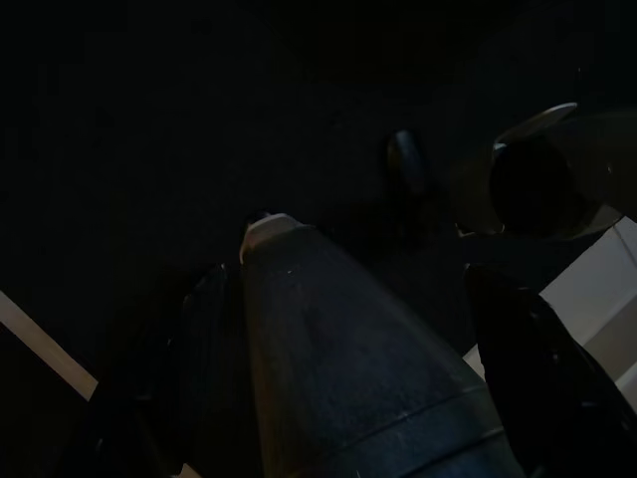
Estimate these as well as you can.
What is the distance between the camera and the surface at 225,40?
Roughly 23.6 in.
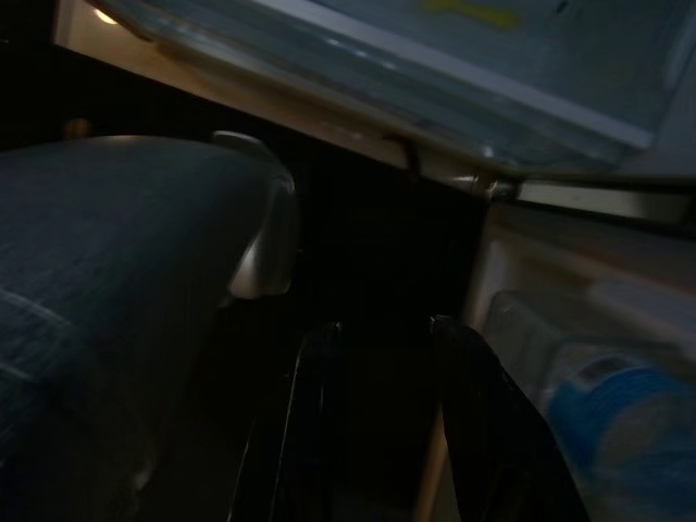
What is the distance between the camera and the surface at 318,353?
Roughly 3.4 in.
